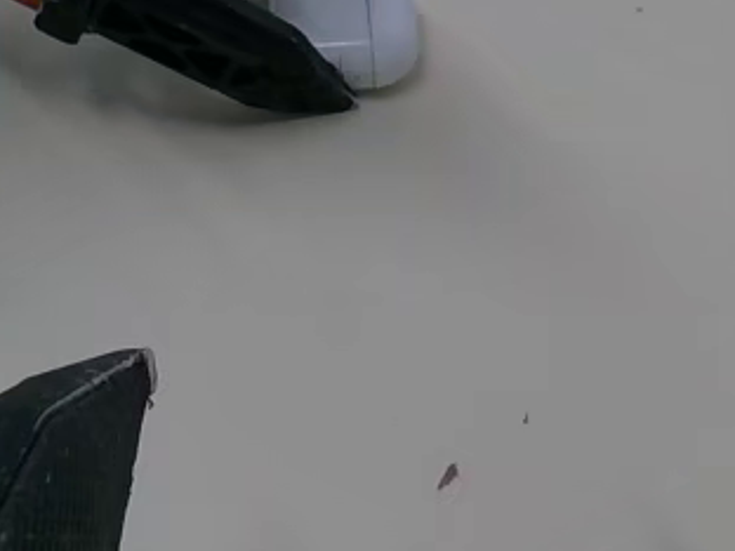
### distance camera the point at column 328, row 52
Reply in plain English.
Estimated at 268 millimeters.

### So how far is the point at column 340, row 168 from the case at column 347, row 17? Reply in plain English.
48 millimeters or so.

### What is the depth value of the case at column 347, row 17? Reply in plain English.
Somewhere near 273 millimeters.

### Could you estimate how far the point at column 53, row 100 is from the camera? Reply in plain English.
277 millimeters.

### Measure how far the point at column 295, row 128 and the point at column 232, row 191 are from each other. Reply in plain English.
Roughly 29 millimeters.

### What is the distance between the point at column 53, row 100 and the point at column 208, row 140, measured point to point? Reply in plain English.
Roughly 51 millimeters in a straight line.

### Any idea how far the point at column 359, row 151 is from the point at column 328, row 52? Reply in plain English.
I'd say 31 millimeters.

### distance camera the point at column 232, row 191
Reply in plain English.
The depth is 256 millimeters.

